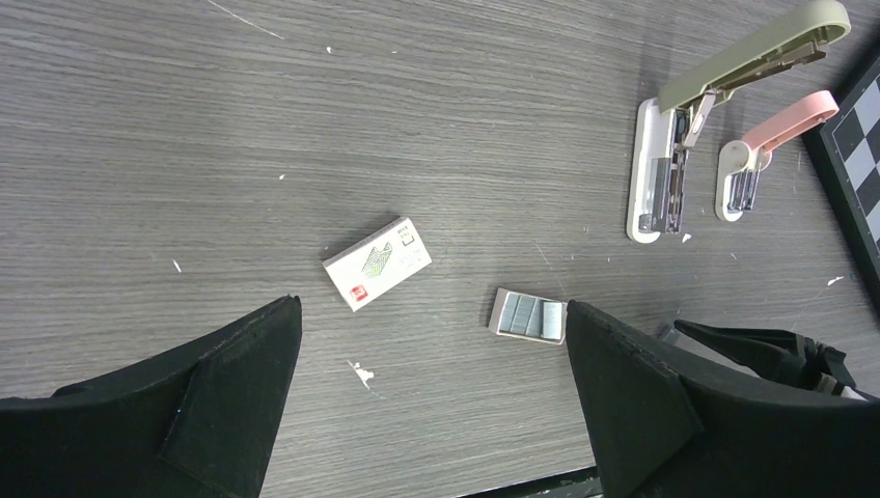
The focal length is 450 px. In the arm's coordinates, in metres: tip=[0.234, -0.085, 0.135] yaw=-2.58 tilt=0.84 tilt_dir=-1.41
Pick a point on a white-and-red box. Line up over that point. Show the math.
White-and-red box: at (377, 264)
Where the gripper would land: (357, 263)
Error right in the picture: about 0.010 m
Error up in the picture: about -0.001 m
Picture right, in the arm's axes = (cos(yaw), sin(yaw)) = (cos(-2.58), sin(-2.58)) = (-0.846, -0.533)
Picture up, in the arm's axes = (-sin(yaw), cos(yaw)) = (0.533, -0.846)
Move = error right * picture right + error up * picture up = 0.010 * (-0.846, -0.533) + (-0.001) * (0.533, -0.846) = (-0.009, -0.004) m
Target = tip + move = (0.234, -0.085) + (-0.009, -0.004) = (0.225, -0.089) m
Distance to move = sqrt((-0.009)^2 + (-0.004)^2) = 0.010 m
Lined up already (within 0.02 m)? 0.010 < 0.02, so yes
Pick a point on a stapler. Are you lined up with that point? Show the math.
Stapler: at (746, 153)
Where the gripper would land: (357, 263)
Error right in the picture: about 0.304 m
Error up in the picture: about 0.071 m
Picture right, in the arm's axes = (cos(yaw), sin(yaw)) = (cos(-2.58), sin(-2.58)) = (-0.846, -0.533)
Picture up, in the arm's axes = (-sin(yaw), cos(yaw)) = (0.533, -0.846)
Move = error right * picture right + error up * picture up = 0.304 * (-0.846, -0.533) + 0.071 * (0.533, -0.846) = (-0.219, -0.222) m
Target = tip + move = (0.234, -0.085) + (-0.219, -0.222) = (0.015, -0.307) m
Distance to move = sqrt((-0.219)^2 + (-0.222)^2) = 0.312 m
Lined up (within 0.02 m)? 0.312 >= 0.02, so no
